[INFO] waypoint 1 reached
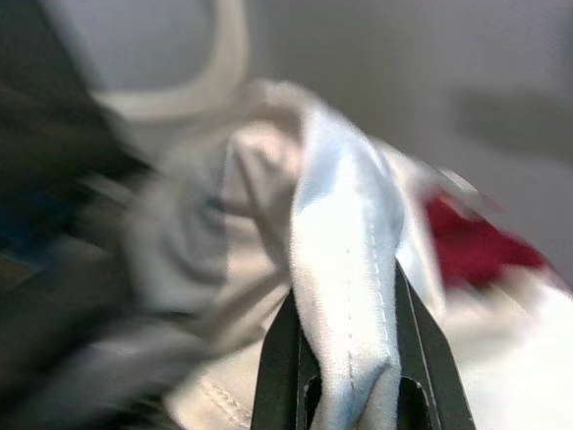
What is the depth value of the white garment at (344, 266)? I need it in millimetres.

approximately 73 mm

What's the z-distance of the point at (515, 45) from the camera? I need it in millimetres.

approximately 408 mm

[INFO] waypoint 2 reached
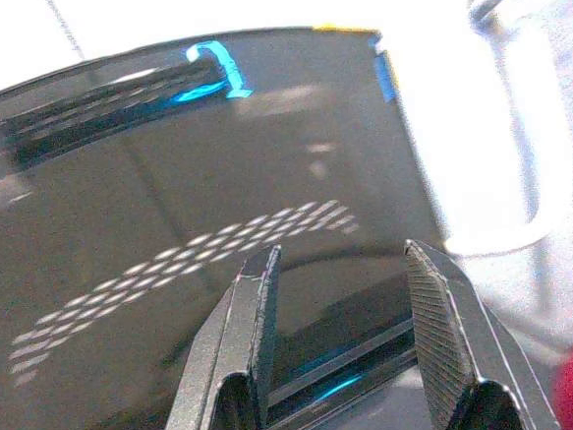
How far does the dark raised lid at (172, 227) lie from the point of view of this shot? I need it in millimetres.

approximately 285 mm

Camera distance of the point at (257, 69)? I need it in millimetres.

approximately 294 mm

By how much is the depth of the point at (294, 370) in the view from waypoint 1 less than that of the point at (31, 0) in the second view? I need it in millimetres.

237 mm

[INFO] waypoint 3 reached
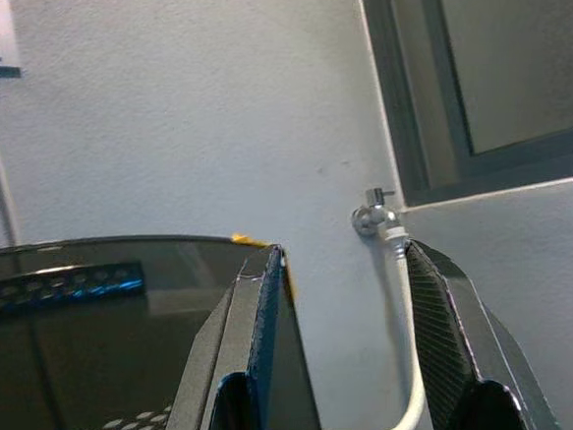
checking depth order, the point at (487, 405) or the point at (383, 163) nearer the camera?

the point at (487, 405)

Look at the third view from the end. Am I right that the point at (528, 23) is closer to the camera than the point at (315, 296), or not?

no

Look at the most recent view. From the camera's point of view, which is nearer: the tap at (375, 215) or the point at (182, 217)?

the point at (182, 217)

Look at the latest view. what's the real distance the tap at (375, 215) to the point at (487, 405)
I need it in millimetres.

approximately 649 mm

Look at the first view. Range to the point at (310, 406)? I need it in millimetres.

approximately 67 mm

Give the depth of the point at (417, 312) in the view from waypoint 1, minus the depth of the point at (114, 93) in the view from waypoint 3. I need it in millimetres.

-383 mm

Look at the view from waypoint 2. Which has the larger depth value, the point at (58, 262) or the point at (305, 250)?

the point at (305, 250)

